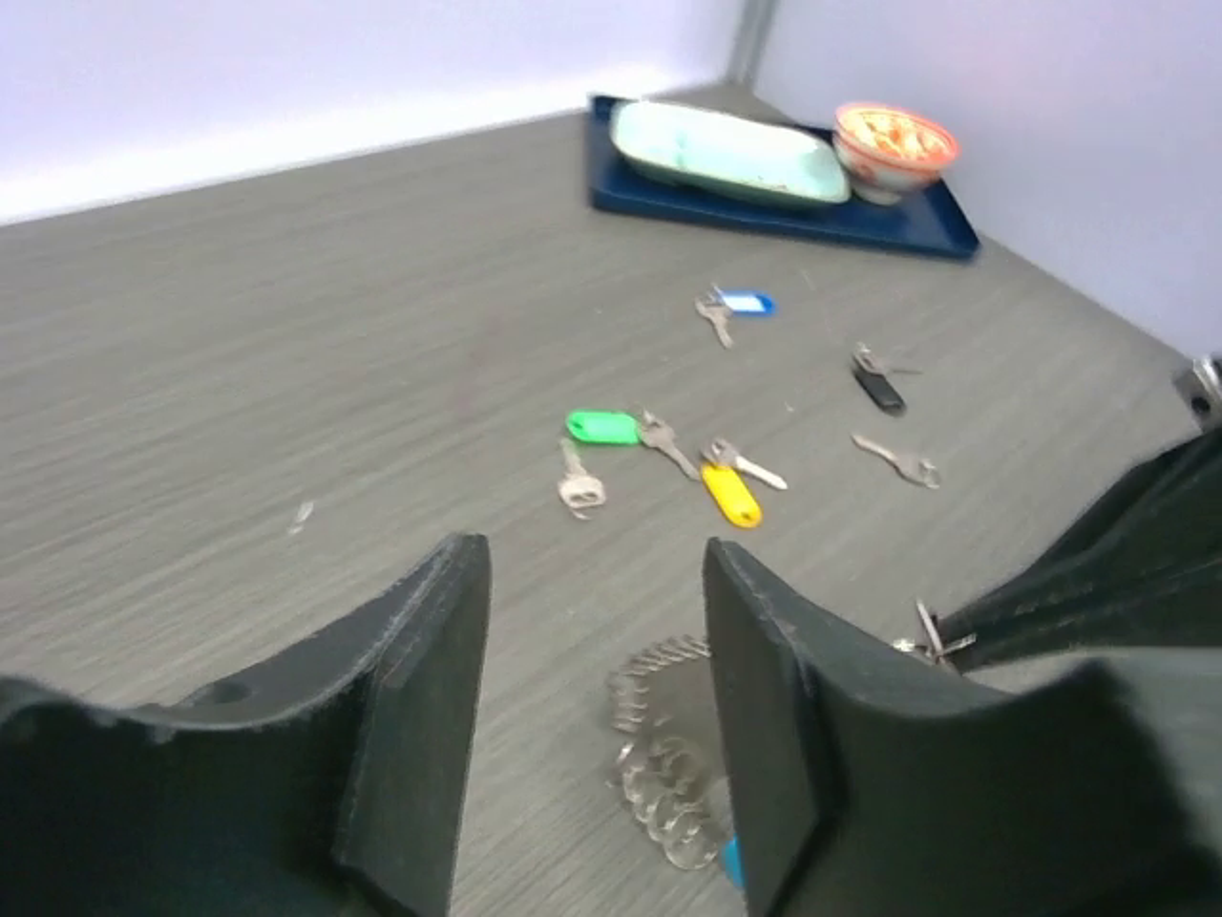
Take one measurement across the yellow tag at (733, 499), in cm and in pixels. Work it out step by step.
Actual span ≈ 4.1 cm
Endpoints: (714, 467), (750, 526)
Span in the image = √((750 - 714)² + (526 - 467)²) = 69 px
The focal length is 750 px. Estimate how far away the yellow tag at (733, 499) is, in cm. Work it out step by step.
Distance = focal length × actual span / span in the image = 750 × 4.1 / 69 = 44.6 cm
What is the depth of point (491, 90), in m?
0.705
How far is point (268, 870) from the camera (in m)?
0.058
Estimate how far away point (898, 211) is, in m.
0.715
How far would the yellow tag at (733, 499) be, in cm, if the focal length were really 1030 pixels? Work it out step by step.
Distance = focal length × actual span / span in the image = 1030 × 4.1 / 69 = 61.2 cm
